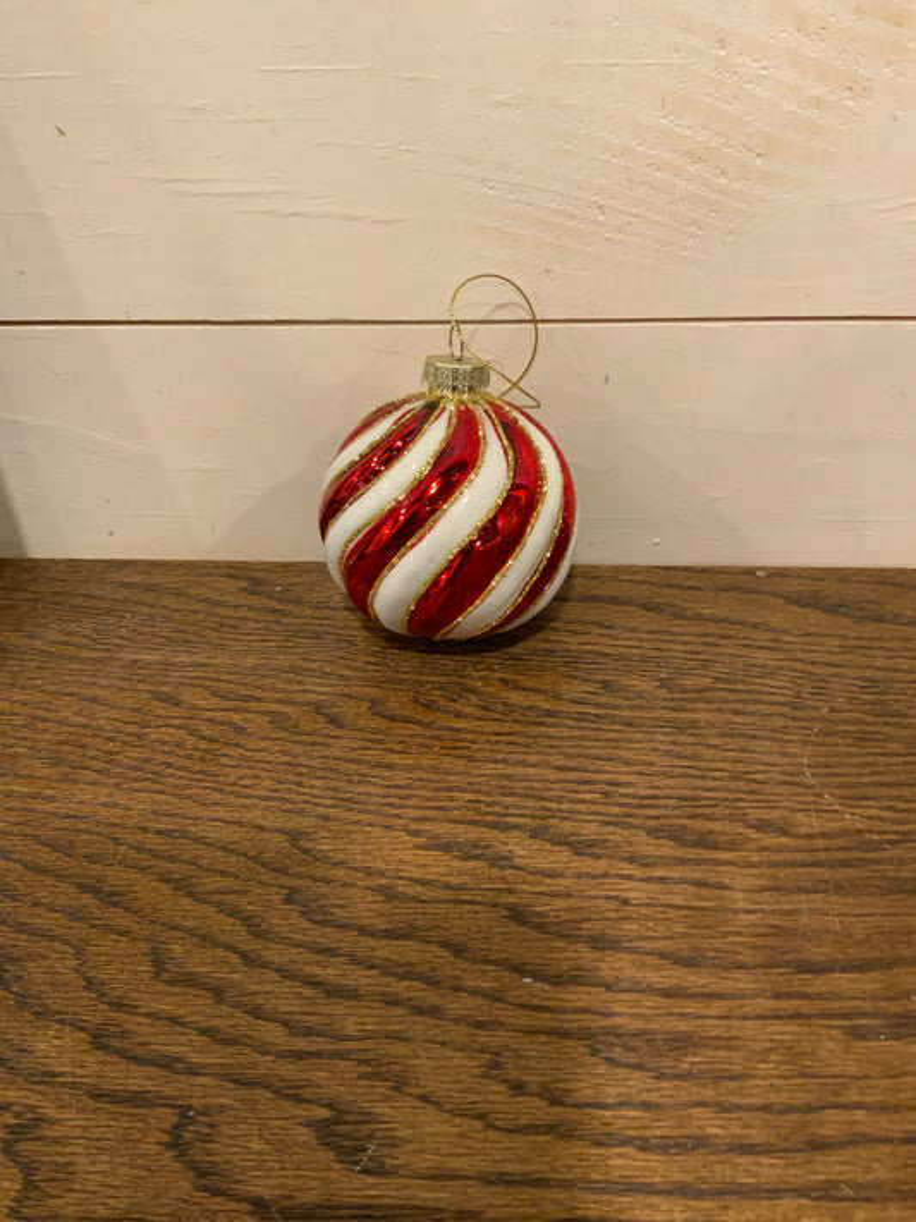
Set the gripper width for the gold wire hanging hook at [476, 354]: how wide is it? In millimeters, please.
~32mm
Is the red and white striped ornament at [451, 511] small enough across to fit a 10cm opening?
yep
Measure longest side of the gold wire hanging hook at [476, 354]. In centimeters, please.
~5.0cm
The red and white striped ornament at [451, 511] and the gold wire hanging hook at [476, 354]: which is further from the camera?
the gold wire hanging hook
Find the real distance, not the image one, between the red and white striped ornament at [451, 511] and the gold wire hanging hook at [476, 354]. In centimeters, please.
~8.3cm
